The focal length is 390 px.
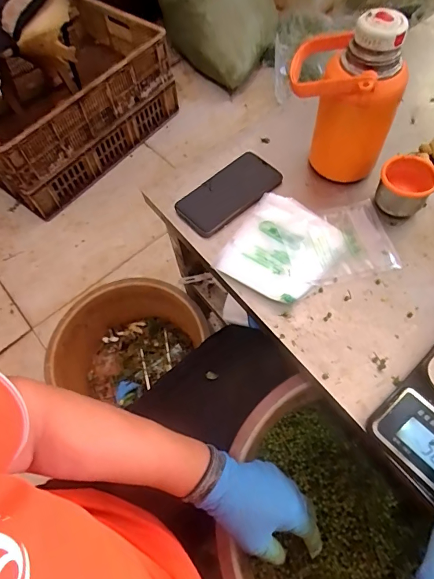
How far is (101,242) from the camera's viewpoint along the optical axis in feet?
3.856

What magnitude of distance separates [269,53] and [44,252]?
1.102 m

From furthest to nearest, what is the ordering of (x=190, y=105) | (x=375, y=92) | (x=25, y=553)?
(x=190, y=105) → (x=375, y=92) → (x=25, y=553)

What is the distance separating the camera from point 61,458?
0.349 m

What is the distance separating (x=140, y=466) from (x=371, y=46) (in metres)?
0.498

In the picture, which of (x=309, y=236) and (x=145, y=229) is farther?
(x=145, y=229)

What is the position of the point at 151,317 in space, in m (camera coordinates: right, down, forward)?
(-0.161, 0.069, 0.978)

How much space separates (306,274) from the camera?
0.498m

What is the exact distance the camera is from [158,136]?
1368mm

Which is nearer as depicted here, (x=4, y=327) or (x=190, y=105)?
(x=4, y=327)

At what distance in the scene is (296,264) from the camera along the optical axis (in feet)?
1.661

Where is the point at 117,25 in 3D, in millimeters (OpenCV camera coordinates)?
(-335, -886, 1324)

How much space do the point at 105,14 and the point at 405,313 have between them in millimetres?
1391

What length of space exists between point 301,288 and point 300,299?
0.014 meters

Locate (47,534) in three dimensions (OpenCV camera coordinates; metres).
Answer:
(-0.097, 0.140, 0.225)

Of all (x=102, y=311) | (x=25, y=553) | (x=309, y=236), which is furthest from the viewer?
(x=102, y=311)

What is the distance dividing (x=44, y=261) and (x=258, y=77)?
1.040 meters

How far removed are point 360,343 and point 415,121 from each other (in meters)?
0.408

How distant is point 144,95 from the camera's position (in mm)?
1219

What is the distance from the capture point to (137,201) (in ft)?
4.041

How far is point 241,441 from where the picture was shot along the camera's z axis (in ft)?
1.623

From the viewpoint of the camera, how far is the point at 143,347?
0.958 meters

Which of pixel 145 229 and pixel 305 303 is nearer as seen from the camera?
pixel 305 303
